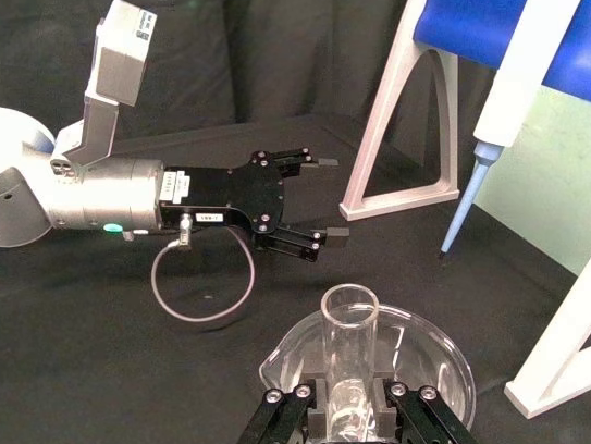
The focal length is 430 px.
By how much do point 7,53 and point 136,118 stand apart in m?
0.187

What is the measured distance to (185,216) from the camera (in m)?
0.338

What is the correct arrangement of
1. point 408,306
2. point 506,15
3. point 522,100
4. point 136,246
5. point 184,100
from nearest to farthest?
point 522,100
point 506,15
point 408,306
point 136,246
point 184,100

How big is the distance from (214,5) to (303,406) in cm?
66.0

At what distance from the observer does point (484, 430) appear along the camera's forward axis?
302 mm

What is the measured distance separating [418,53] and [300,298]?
277 millimetres

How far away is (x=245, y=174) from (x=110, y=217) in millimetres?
110

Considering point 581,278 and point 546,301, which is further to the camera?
point 546,301

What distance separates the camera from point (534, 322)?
38.6 centimetres

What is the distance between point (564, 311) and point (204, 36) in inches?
24.32

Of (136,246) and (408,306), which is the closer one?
(408,306)

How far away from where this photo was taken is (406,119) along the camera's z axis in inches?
33.17

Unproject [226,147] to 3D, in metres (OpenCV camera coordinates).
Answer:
(-0.111, -0.121, 0.703)

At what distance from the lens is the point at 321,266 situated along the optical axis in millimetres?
454

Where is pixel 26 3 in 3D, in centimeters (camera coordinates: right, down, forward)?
(-36.2, -29.5, 58.9)

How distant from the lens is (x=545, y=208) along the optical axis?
792 mm

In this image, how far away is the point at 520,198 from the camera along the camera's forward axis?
83.9 centimetres

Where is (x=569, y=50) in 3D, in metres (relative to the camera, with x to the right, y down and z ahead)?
(0.182, -0.114, 0.275)

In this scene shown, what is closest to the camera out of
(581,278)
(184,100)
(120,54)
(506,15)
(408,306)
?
(120,54)

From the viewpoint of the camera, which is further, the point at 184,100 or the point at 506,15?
the point at 184,100

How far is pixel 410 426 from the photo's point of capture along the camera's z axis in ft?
0.406

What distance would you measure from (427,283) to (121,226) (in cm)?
29.2

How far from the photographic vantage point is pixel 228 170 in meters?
0.363
